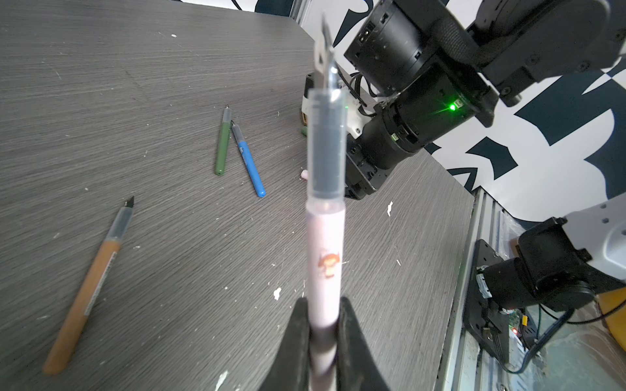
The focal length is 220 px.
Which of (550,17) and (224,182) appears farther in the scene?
(224,182)

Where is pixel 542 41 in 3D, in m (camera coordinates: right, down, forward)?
(0.131, -0.080, 0.127)

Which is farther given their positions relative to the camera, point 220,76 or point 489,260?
point 489,260

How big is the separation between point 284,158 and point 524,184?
1.977ft

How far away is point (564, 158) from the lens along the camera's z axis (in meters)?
0.483

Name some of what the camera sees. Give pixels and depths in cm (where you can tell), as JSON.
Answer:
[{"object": "pale pink pen", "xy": [324, 244]}, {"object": "green pen", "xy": [222, 145], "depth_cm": 28.7}, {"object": "orange-brown pen", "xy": [88, 287], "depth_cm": 15.9}, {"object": "blue pen", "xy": [249, 161], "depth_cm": 28.6}]

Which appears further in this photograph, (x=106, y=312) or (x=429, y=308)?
(x=429, y=308)

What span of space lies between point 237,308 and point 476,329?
0.322 m

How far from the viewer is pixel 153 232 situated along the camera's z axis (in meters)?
0.203

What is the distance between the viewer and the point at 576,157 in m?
0.471

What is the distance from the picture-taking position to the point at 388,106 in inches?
8.41

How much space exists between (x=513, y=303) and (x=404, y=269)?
0.174 metres

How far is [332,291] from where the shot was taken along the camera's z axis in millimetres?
64

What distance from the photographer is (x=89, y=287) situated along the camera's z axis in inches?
6.28

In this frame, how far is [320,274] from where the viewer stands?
2.42 inches

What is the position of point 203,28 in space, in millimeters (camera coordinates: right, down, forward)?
(-228, -293, 429)

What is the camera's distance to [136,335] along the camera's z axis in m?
0.163

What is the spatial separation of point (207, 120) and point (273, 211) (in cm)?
15.7
